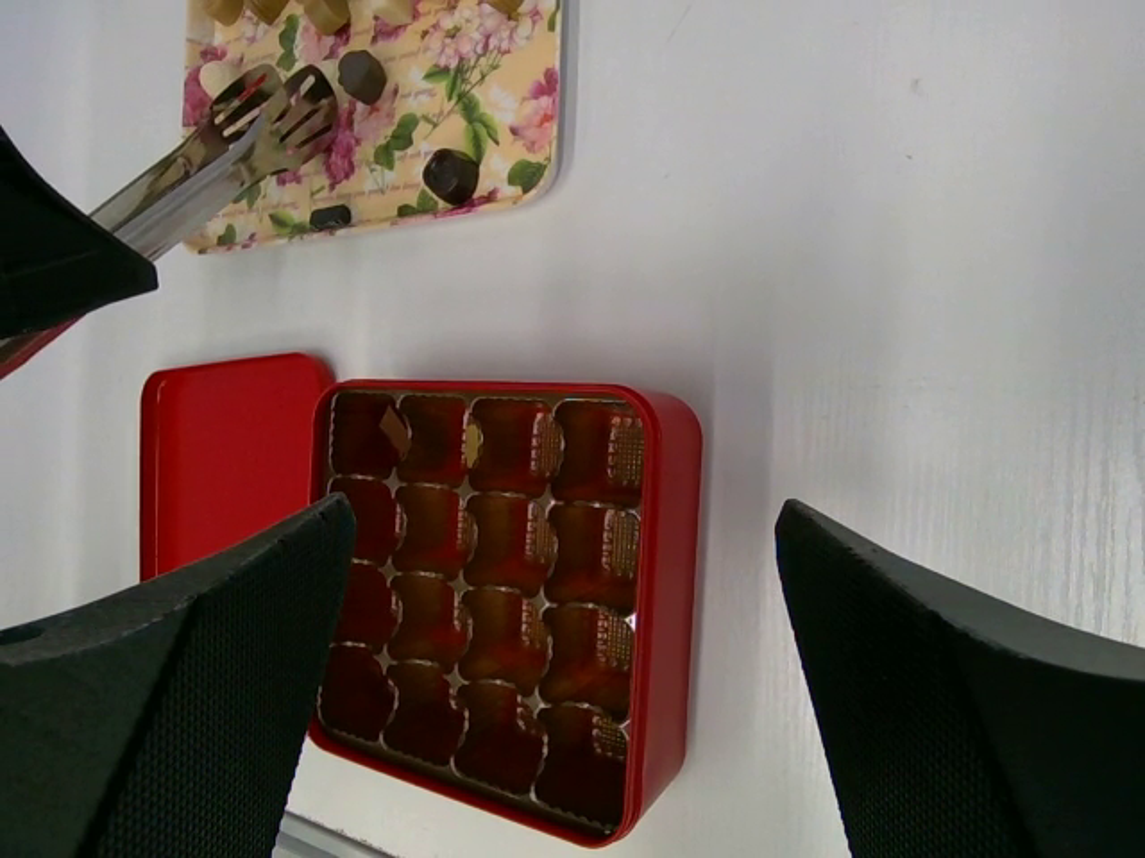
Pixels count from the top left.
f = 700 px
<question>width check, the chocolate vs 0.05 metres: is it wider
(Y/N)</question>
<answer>N</answer>
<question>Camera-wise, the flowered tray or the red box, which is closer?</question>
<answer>the red box</answer>
